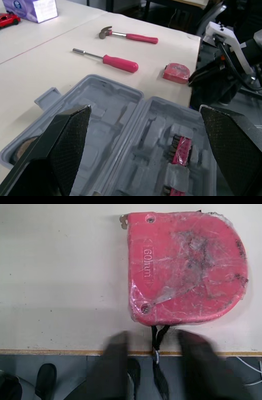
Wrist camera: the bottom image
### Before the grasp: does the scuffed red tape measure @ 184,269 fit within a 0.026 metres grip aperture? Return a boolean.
False

